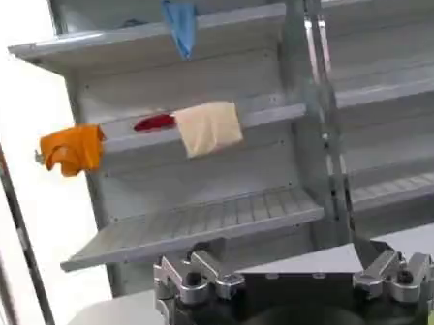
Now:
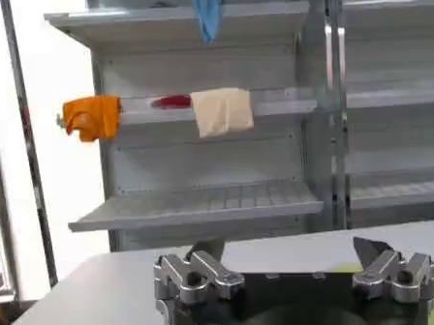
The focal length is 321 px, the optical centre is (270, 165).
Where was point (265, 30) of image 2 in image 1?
[244, 37]
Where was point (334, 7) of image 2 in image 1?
[312, 6]
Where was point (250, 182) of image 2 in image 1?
[246, 194]
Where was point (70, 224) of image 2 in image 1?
[62, 264]
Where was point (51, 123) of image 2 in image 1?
[31, 160]
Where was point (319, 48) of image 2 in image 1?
[301, 49]
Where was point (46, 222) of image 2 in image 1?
[35, 267]
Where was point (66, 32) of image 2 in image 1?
[35, 63]
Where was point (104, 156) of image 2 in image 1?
[91, 185]
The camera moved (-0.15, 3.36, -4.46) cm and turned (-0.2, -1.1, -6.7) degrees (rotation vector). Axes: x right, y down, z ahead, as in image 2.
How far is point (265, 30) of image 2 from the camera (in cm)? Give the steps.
Match in image 1: (244, 37)
Lens distortion: small
With the camera's turn undone = (244, 37) rotated by (0.2, 1.1, 6.7) degrees = (265, 34)
Disparity in y = 34 - 30 = 4 px, too small to triangulate
Depth ≈ 128.7 cm
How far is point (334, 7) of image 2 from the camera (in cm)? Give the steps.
Match in image 1: (312, 6)
Lens distortion: small
With the camera's turn undone = (312, 6) rotated by (0.2, 1.1, 6.7) degrees = (337, 10)
Disparity in x = 337 - 334 = 3 px, too small to triangulate
Depth ≈ 96.4 cm
